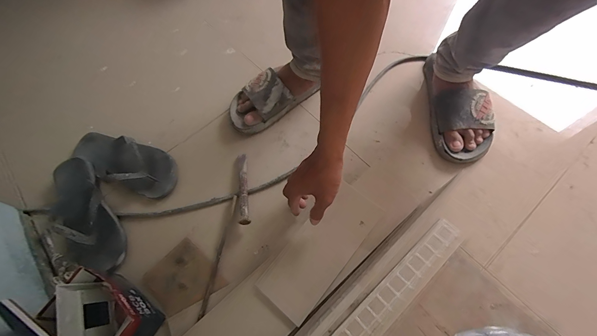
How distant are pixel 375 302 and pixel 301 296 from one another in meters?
0.120

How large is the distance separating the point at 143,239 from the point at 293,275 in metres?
0.303

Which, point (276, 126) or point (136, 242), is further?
point (276, 126)

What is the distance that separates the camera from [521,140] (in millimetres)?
600

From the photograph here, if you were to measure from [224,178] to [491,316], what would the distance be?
0.536 meters

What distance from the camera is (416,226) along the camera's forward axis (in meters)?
0.509

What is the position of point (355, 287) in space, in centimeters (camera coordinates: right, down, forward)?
(9.6, 20.0, 47.3)

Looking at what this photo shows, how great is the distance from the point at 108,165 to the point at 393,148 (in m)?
0.609

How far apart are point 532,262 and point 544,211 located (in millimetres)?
108

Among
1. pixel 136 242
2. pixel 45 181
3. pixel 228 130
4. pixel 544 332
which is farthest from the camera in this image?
pixel 45 181

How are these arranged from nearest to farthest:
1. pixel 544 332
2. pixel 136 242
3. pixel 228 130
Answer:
pixel 544 332 < pixel 136 242 < pixel 228 130

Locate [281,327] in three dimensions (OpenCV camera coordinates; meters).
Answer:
(-0.028, 0.259, 0.457)

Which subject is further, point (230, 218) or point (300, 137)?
point (300, 137)

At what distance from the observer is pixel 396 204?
536mm

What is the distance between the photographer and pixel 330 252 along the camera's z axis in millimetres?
499

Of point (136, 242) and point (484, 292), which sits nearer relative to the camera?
point (484, 292)

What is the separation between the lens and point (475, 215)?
529mm

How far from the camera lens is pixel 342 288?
47.6cm

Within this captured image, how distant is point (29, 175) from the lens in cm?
88.7

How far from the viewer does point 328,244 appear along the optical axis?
50.5 centimetres

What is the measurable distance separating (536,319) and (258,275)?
458 millimetres

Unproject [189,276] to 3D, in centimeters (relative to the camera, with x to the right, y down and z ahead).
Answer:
(-19.9, 19.7, 51.3)

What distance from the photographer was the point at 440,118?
59.9 cm
